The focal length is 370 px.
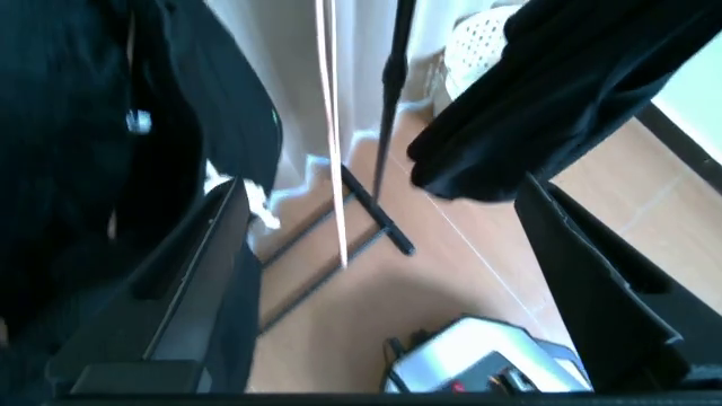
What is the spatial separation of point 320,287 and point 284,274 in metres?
0.130

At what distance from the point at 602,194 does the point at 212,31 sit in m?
1.360

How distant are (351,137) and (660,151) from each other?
1135 millimetres

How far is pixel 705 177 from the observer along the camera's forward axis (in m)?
1.311

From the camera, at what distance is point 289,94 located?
0.892 m

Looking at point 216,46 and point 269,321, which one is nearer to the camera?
point 216,46

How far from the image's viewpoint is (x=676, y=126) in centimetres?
129.8

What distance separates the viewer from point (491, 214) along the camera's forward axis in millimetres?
1299

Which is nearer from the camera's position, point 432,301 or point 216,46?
point 216,46

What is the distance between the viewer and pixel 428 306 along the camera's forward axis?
48.02 inches

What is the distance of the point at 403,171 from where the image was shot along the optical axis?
4.411ft

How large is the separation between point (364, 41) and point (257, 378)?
3.402ft

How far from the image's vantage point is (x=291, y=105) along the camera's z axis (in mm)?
941

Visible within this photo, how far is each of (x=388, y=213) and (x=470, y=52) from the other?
0.632 metres

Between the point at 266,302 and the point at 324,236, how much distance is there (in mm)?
291

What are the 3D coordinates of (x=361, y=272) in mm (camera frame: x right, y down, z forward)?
(14, 238, 1252)

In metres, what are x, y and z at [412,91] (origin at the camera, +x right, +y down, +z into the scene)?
(0.194, -0.390, 1.315)

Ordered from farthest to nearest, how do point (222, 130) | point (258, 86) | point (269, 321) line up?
point (269, 321)
point (258, 86)
point (222, 130)

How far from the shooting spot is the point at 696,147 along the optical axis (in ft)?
4.202

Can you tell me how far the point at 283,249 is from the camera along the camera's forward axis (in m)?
1.265

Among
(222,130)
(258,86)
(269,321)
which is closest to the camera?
(222,130)

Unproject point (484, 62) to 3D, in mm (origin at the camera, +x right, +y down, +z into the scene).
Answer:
(464, -509, 1352)

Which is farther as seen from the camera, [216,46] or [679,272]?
[679,272]
